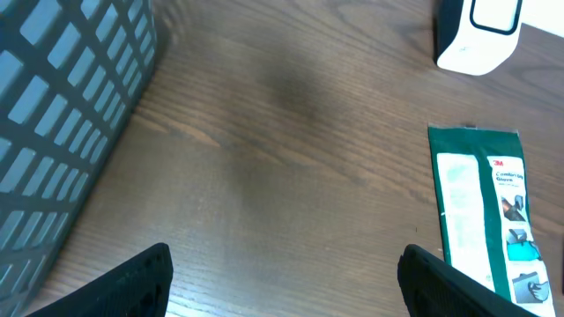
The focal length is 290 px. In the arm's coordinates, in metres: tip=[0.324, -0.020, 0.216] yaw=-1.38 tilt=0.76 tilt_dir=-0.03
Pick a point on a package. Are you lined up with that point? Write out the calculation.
Package: at (490, 247)
Spot straight below the gripper: (239, 245)
Error right in the image: about 0.298 m
Error up in the image: about -0.001 m
Image right, in the arm's axes = (cos(yaw), sin(yaw)) = (cos(-1.38), sin(-1.38)) = (0.190, -0.982)
Image up, in the arm's axes = (-sin(yaw), cos(yaw)) = (0.982, 0.190)
Move = error right * image right + error up * image up = 0.298 * (0.190, -0.982) + (-0.001) * (0.982, 0.190) = (0.056, -0.293) m
Goal = tip + move = (0.324, -0.020) + (0.056, -0.293) = (0.380, -0.313) m
Distance to move = sqrt(0.056^2 + (-0.293)^2) = 0.298 m
Lined up (within 0.02 m)? 0.298 >= 0.02, so no
